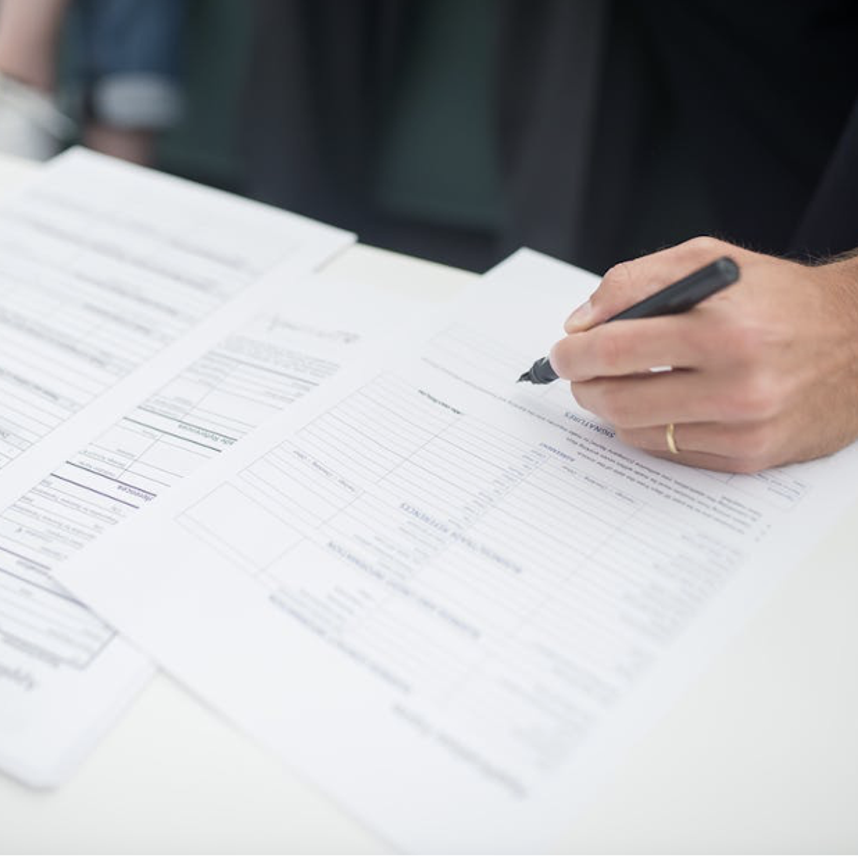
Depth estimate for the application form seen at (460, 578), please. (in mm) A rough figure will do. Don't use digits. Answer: Four hundred forty-two millimetres.
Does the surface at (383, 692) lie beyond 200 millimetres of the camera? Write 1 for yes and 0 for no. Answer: 1
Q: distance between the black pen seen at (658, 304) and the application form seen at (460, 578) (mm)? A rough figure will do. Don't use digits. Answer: One hundred thirty-four millimetres.
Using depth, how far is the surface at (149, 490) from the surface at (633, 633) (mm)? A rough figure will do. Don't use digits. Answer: Two hundred two millimetres.
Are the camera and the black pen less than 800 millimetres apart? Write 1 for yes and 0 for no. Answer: 1
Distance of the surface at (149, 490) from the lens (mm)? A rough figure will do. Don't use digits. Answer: Four hundred eighty-six millimetres.
